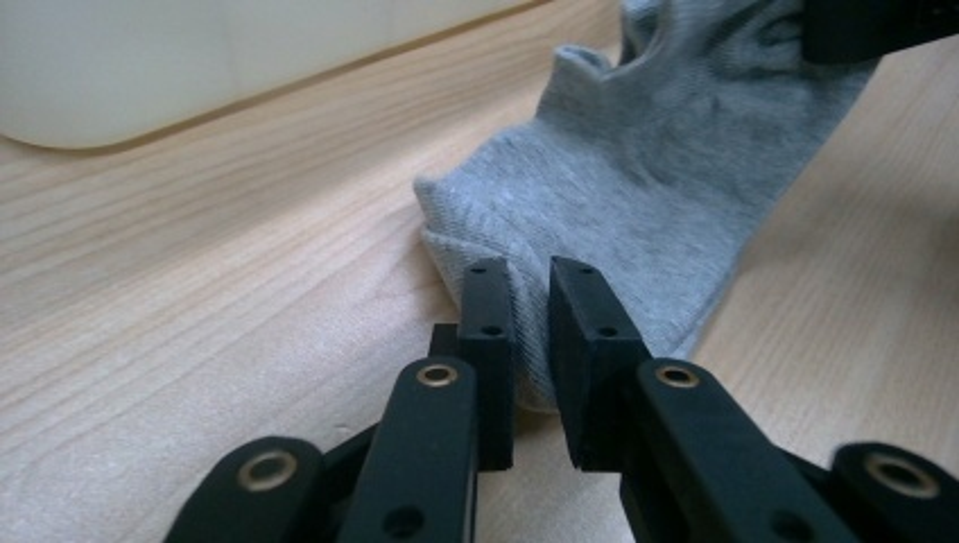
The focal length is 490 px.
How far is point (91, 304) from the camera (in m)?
0.11
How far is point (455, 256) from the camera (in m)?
0.10
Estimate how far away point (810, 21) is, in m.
0.13
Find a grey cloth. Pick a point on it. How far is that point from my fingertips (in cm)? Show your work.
Where the fingertips would meet: at (521, 304), depth ≈ 11.4 cm
Grey cloth: at (634, 184), depth ≈ 14.3 cm
Forward = object depth − fingertip depth = 14.3 − 11.4 = 2.9 cm
Right of the fingertips ≈ 3.5 cm
Down from the fingertips ≈ -3.3 cm
Total distance = √(forward² + right² + down²) = √(2.9² + 3.5² + (-3.3)²) = 5.6 cm
